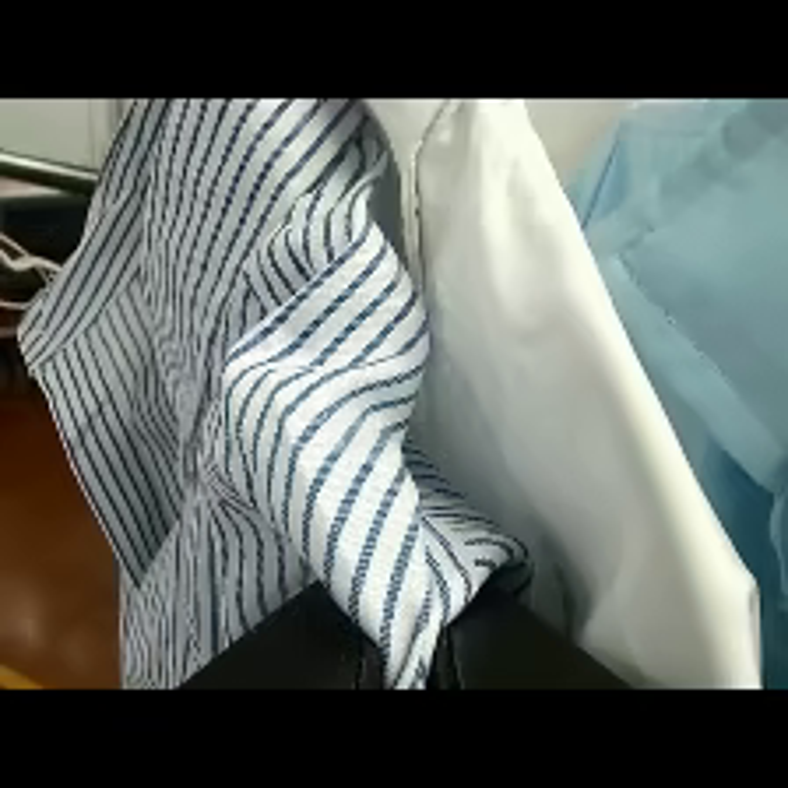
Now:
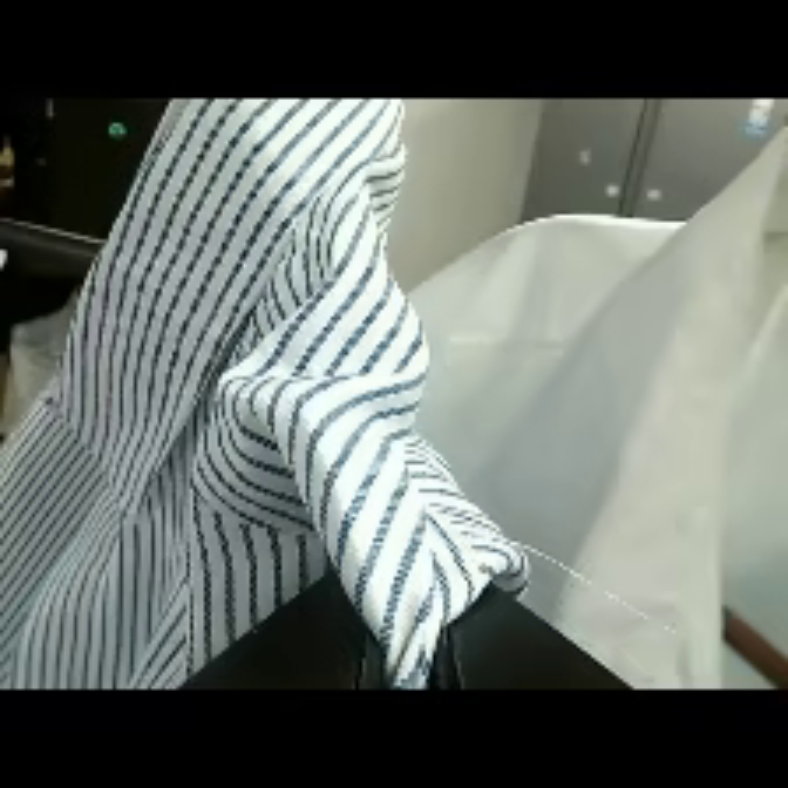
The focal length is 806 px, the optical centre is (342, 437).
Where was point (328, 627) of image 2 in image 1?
on the gripper
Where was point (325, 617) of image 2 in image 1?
on the gripper
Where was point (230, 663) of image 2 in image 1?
on the gripper
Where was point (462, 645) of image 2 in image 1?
on the gripper
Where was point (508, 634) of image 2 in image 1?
on the gripper
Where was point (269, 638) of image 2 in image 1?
on the gripper
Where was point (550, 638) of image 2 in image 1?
on the gripper
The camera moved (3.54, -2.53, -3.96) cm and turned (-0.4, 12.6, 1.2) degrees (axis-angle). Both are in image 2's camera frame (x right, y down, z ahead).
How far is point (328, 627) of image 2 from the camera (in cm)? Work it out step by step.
Same point in image 1: it moves with the camera, so can't triangulate
Depth by eye ≈ 12.0 cm
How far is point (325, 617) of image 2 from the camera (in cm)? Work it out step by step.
Same point in image 1: it moves with the camera, so can't triangulate
Depth by eye ≈ 12.3 cm
